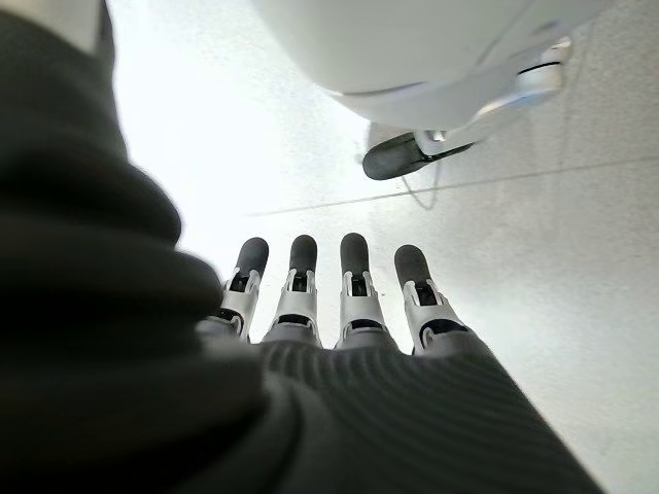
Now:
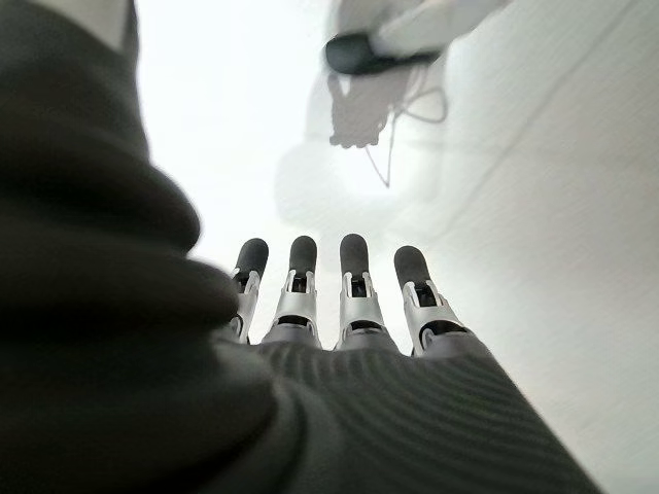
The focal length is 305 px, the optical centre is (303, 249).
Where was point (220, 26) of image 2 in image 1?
[164, 159]
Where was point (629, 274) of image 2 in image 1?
[585, 288]
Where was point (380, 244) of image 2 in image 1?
[336, 305]
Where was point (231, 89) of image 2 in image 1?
[183, 203]
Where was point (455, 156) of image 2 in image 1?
[374, 216]
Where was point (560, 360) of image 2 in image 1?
[552, 390]
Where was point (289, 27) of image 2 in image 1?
[214, 148]
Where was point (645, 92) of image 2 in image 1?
[526, 118]
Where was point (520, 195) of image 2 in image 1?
[444, 236]
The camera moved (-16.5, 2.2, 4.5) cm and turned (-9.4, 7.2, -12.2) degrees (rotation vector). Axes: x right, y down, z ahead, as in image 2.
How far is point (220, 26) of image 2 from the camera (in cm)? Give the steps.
Same point in image 1: (164, 159)
Lens distortion: small
Corrected for the turn = (164, 159) rotated by (9.4, -7.2, 12.2) degrees = (134, 56)
Shift in x = 134 - 220 = -86 px
Pixels from centre = 134 - 303 = -169 px
Depth = (focal length * move right - pixels from centre * move ahead) / shift = (305 * (-16.5) - (-169) * 4.5) / (-86) = (-5032.5 - (-760.5)) / (-86) = -4272 / (-86) = 49.7 cm
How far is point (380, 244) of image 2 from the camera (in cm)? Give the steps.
Same point in image 1: (336, 305)
Lens distortion: small
Corrected for the turn = (336, 305) rotated by (9.4, -7.2, 12.2) degrees = (290, 256)
Shift in x = 290 - 380 = -90 px
Pixels from centre = 290 - 303 = -13 px
Depth = (focal length * move right - pixels from centre * move ahead) / shift = (305 * (-16.5) - (-13) * 4.5) / (-90) = (-5032.5 - (-58.5)) / (-90) = -4974 / (-90) = 55.3 cm
